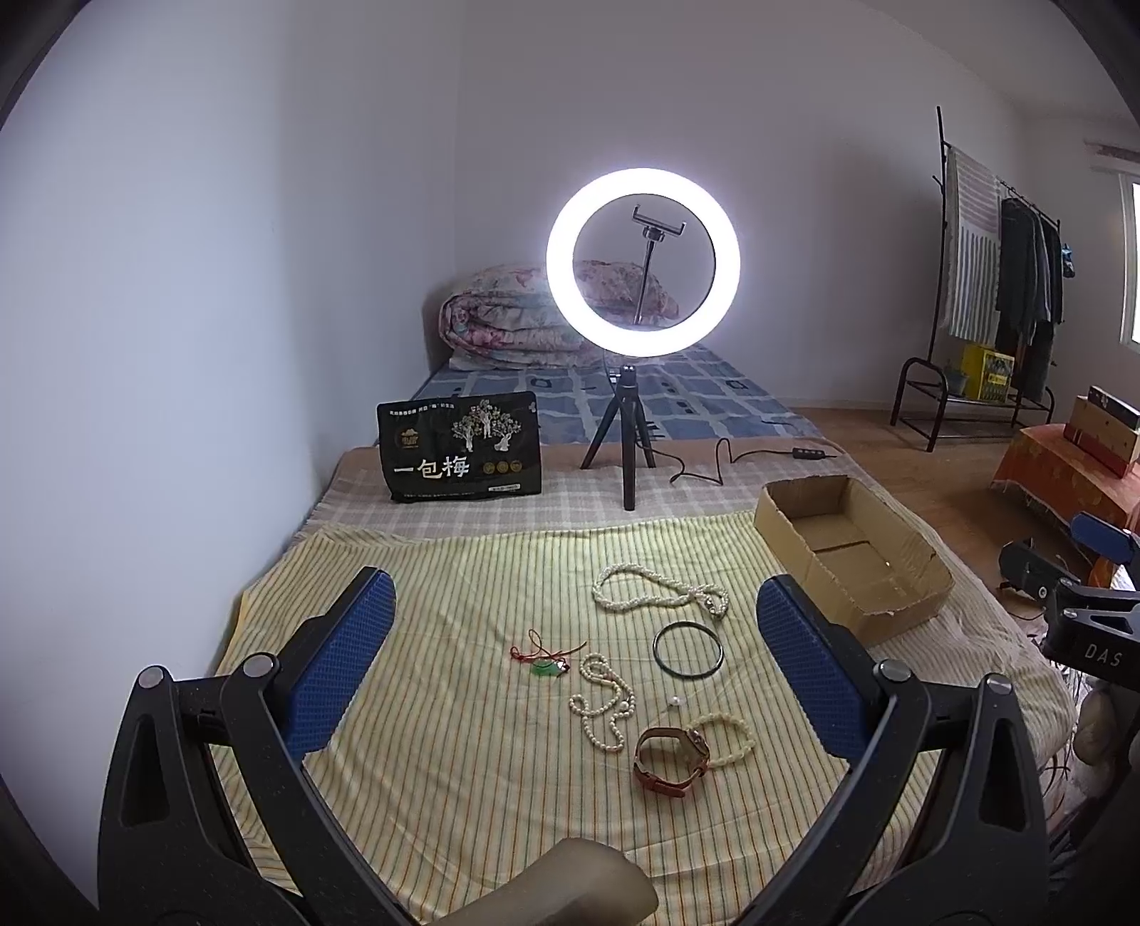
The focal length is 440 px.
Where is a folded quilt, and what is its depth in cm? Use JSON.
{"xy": [499, 314], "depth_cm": 125.4}
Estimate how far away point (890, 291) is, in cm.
171.2
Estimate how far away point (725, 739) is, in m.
0.287
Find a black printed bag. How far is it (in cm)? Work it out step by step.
Pixel: (460, 446)
Endpoints: (380, 453), (540, 442)
Apparent size = sqrt((540 - 380)^2 + (453 - 442)^2) = 160 px
Actual size: about 23.4 cm
Depth = focal length * actual size / apparent size = 440 * 23.4 / 160 = 64.3 cm
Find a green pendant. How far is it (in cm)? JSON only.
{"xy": [546, 665], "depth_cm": 36.6}
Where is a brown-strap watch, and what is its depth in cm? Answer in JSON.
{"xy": [670, 761], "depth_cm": 27.7}
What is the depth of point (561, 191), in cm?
153.0
